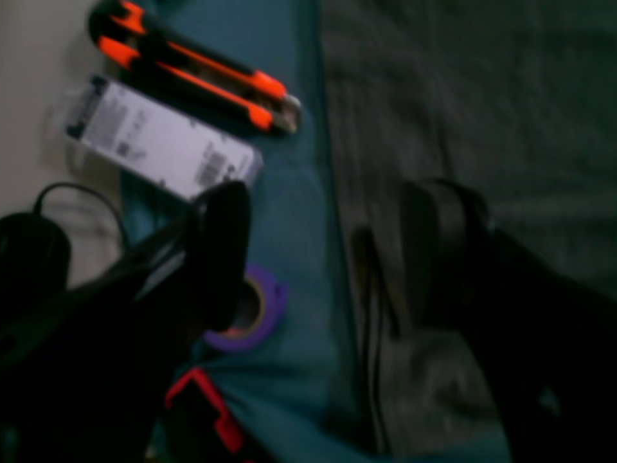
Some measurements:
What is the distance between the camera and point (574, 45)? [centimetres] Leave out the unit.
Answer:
19.3
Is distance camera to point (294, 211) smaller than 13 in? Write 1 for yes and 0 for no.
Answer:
1
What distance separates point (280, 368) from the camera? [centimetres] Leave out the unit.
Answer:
21.8
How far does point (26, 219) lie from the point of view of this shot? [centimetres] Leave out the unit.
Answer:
25.6
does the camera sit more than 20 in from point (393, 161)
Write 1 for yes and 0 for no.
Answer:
0
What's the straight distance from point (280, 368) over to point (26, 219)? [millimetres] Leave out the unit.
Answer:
203
